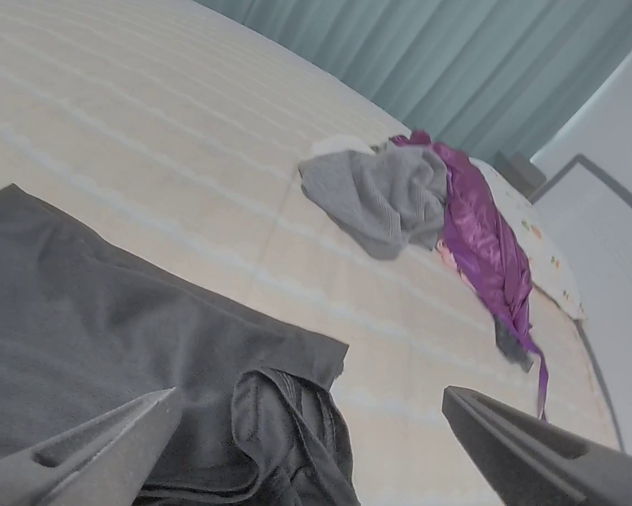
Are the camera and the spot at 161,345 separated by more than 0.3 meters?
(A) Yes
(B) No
B
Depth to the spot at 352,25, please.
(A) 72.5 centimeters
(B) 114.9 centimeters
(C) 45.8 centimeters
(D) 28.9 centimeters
B
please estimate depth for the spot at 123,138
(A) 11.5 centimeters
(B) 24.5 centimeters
B
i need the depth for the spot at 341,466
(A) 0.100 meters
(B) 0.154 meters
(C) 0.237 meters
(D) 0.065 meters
B
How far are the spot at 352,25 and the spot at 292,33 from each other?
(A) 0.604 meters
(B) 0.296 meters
B
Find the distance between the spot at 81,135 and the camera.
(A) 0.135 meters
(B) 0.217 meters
B
